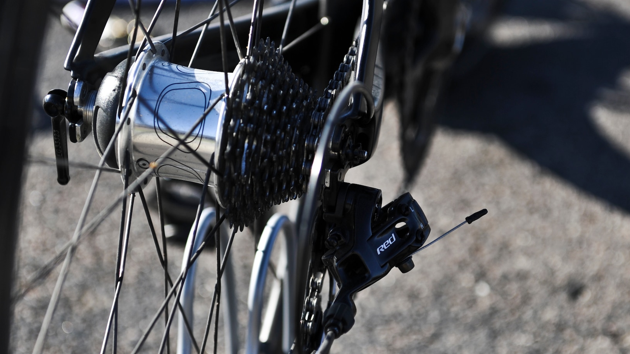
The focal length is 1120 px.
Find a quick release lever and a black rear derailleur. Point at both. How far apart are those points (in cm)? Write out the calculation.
Quick release lever: at (58, 131), depth ≈ 65.7 cm
Black rear derailleur: at (368, 245), depth ≈ 68.2 cm
Gap across the image ≈ 19.6 cm
Depth gap = 68.2 − 65.7 = 2.5 cm
Straight-line distance = √(gap across the image² + depth gap²) = √(19.6² + 2.5²) = 19.8 cm
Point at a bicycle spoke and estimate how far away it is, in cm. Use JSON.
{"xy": [171, 283], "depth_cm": 80.2}
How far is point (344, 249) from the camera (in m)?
0.684
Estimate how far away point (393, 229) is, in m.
0.688
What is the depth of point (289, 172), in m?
0.676
